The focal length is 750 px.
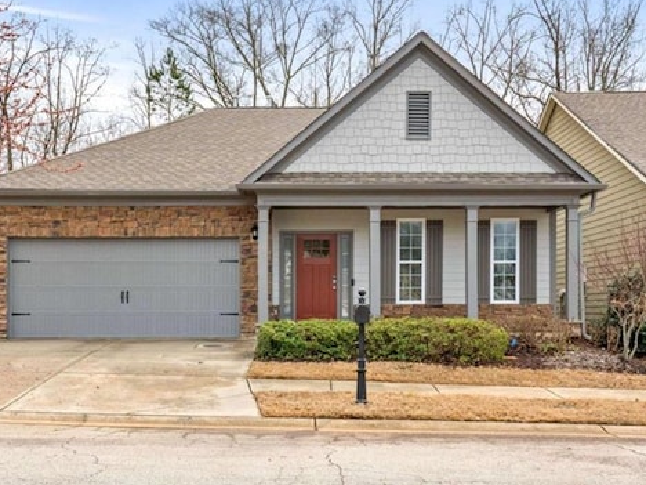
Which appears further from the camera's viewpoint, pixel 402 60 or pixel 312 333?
pixel 402 60

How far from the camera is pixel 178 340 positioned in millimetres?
15687

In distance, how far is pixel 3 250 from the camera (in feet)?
51.9

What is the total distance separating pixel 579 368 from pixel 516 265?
388 cm

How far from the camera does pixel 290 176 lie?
15.0 metres

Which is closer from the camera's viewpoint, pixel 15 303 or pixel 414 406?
pixel 414 406

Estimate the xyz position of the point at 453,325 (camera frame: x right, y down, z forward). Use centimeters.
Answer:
(222, 141, 1281)

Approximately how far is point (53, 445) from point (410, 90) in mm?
10539

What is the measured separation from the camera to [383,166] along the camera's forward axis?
1524cm

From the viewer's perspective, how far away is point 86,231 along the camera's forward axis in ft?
52.1

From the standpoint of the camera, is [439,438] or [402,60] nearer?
[439,438]

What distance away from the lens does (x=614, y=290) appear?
14649 mm

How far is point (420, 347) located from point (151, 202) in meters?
6.67

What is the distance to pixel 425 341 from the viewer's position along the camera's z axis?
1274 cm

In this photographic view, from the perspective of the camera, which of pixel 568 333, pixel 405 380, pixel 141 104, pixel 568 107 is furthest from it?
pixel 141 104

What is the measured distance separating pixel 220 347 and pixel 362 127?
525 cm

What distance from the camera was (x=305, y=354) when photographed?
12657 mm

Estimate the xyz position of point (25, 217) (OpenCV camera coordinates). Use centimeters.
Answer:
(-635, -53, 1586)

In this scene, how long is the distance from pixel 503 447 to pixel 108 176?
37.4ft

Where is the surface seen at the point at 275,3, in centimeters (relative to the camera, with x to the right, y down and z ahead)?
(-226, -1130, 3526)

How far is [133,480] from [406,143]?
34.9ft

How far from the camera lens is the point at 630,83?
1289 inches

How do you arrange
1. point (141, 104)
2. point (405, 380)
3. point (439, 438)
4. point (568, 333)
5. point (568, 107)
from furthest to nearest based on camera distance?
point (141, 104) > point (568, 107) > point (568, 333) > point (405, 380) > point (439, 438)
